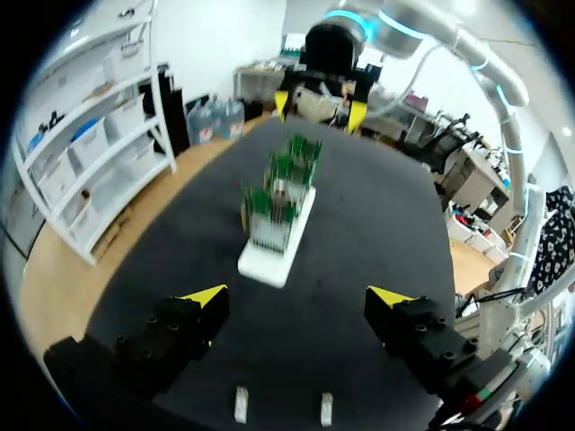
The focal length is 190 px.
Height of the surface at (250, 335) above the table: 0 in
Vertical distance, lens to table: 11 in
